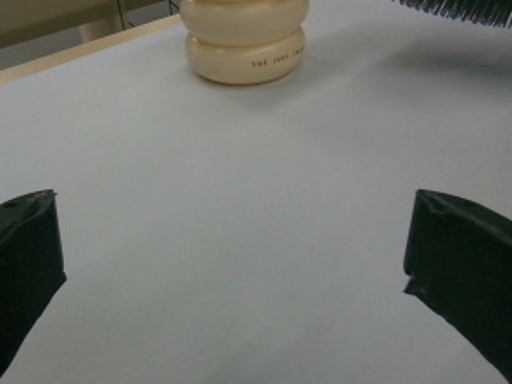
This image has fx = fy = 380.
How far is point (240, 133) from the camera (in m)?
0.265
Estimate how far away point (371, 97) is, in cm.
29.0
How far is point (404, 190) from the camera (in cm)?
21.0
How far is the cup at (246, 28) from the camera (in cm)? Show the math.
Real span ≈ 9.0 cm
Endpoints: (187, 28), (300, 28)
Span in the image = 300 − 187 = 113 px
Depth = focal length × real span ÷ span in the image = 380 × 9.0 ÷ 113 = 30.3 cm
